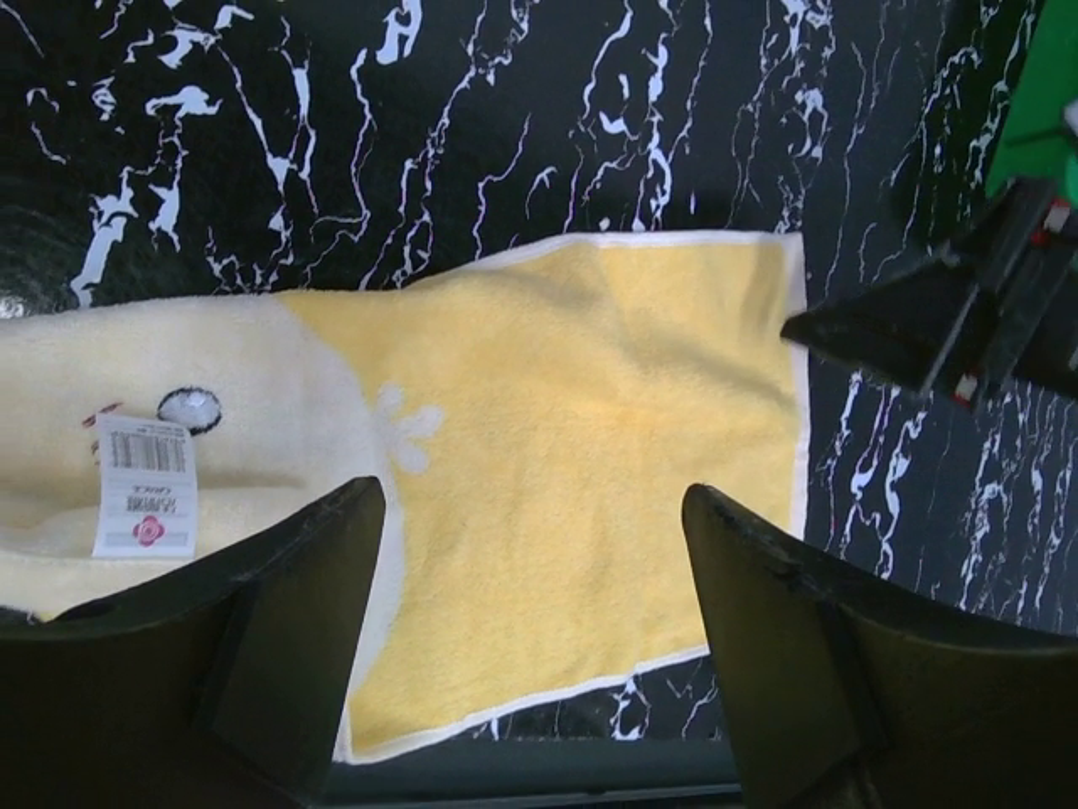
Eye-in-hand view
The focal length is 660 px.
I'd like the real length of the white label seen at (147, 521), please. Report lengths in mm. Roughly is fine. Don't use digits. Forty-seven millimetres.
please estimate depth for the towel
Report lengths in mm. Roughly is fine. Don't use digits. Three hundred ten millimetres.
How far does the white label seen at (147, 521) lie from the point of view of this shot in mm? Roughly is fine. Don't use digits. Two hundred eight millimetres.
